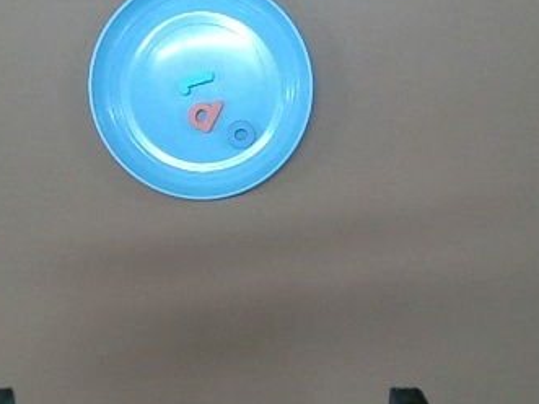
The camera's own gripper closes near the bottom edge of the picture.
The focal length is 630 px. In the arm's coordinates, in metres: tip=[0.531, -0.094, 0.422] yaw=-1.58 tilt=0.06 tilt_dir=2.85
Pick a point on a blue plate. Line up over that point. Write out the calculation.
Blue plate: at (140, 118)
Going straight down, the gripper lands at: (241, 163)
Offset right in the picture ≈ -0.091 m
Offset up in the picture ≈ 0.042 m
Picture right, in the arm's axes = (cos(yaw), sin(yaw)) = (cos(-1.58), sin(-1.58)) = (-0.009, -1.000)
Picture up, in the arm's axes = (-sin(yaw), cos(yaw)) = (1.000, -0.009)
Move = offset right * picture right + offset up * picture up = -0.091 * (-0.009, -1.000) + 0.042 * (1.000, -0.009) = (0.043, 0.091) m
Goal = tip + move = (0.531, -0.094) + (0.043, 0.091) = (0.574, -0.003) m
Length of the move = sqrt(0.043^2 + 0.091^2) = 0.101 m
Already lined up (within 0.02 m)? 0.101 >= 0.02, so no
